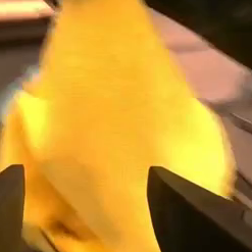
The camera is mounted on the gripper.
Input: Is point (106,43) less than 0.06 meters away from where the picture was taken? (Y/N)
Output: N
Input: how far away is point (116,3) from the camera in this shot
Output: 0.120 meters
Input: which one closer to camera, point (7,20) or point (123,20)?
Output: point (123,20)
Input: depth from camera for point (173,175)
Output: 0.102 meters
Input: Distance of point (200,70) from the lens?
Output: 2.522 meters
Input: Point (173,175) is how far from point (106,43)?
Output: 0.056 meters
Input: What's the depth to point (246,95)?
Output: 2.353 meters
